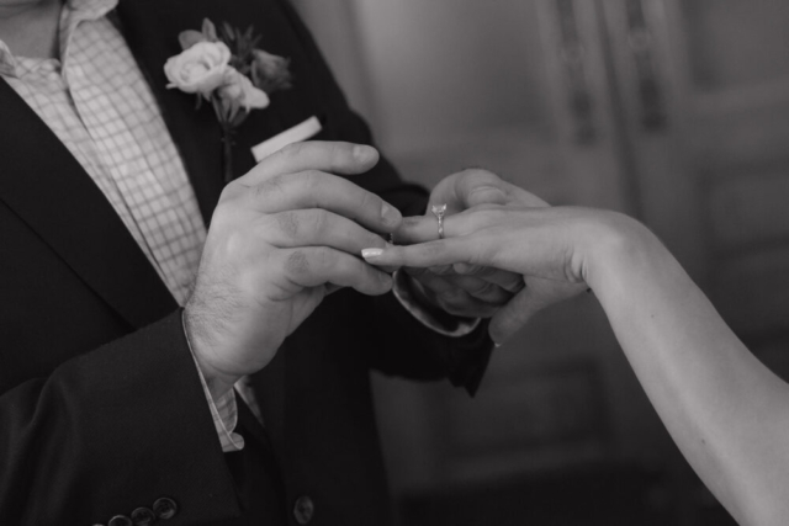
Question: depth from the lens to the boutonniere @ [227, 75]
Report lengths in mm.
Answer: 908 millimetres.

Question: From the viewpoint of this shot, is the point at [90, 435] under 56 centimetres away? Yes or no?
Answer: No.

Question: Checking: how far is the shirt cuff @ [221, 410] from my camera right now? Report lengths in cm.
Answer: 84.6 centimetres.

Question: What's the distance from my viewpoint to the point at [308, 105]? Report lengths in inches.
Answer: 38.9 inches.

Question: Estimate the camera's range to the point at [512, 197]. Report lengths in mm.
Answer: 878 millimetres.

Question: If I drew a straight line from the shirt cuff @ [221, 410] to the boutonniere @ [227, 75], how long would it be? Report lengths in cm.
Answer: 21.8 centimetres.

